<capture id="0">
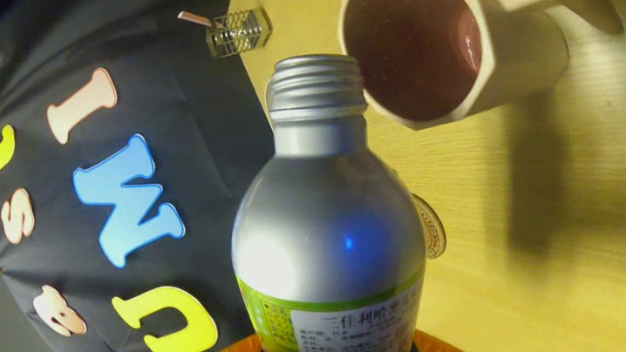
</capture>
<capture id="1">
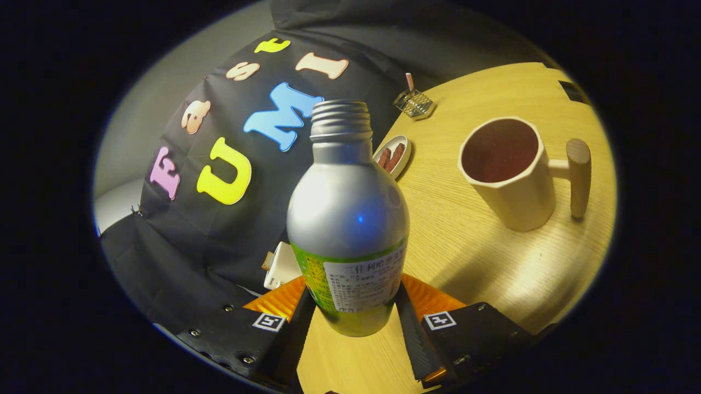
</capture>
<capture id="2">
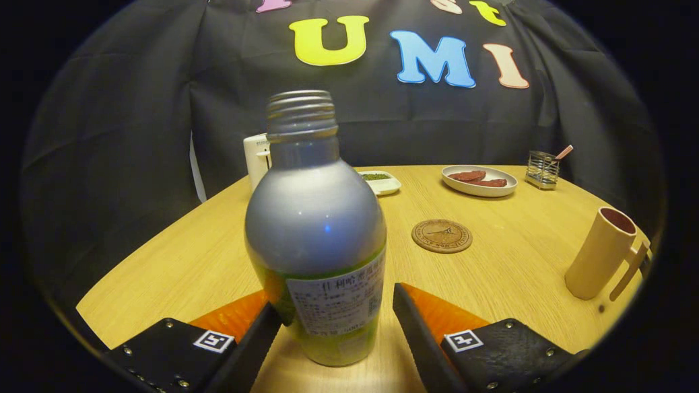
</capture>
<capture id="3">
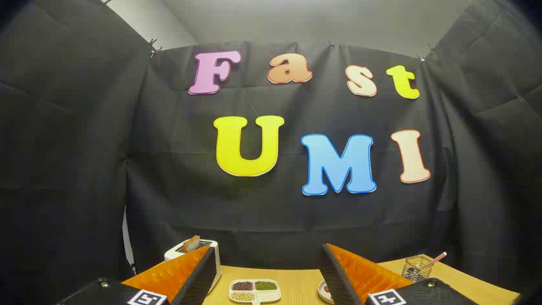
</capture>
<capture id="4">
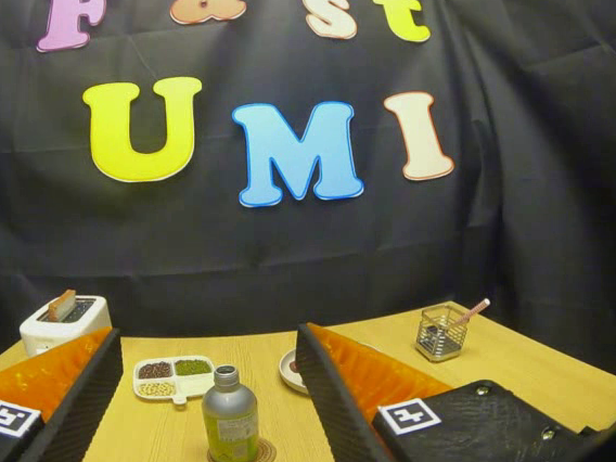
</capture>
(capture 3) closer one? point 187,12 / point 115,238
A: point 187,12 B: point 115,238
B
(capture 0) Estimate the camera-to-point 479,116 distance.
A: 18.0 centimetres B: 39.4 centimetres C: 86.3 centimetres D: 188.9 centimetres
A
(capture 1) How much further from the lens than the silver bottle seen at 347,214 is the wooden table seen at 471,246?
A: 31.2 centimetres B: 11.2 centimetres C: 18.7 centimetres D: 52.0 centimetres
B
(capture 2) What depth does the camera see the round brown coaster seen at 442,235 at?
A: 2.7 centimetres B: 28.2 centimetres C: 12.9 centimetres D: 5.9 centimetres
B
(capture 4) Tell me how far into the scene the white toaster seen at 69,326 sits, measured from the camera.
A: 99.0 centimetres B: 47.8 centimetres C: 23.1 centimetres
B
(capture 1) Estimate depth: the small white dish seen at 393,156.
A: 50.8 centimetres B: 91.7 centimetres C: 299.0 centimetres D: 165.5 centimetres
A
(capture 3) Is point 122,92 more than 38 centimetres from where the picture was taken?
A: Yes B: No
A
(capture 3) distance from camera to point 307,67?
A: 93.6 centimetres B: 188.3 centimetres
A
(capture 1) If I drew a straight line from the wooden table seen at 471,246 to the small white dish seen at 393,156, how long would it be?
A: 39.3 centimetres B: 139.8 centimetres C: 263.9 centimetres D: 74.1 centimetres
A
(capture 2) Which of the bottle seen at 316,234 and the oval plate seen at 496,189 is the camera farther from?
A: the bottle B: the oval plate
B
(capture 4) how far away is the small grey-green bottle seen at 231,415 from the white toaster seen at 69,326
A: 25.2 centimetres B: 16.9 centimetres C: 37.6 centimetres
C
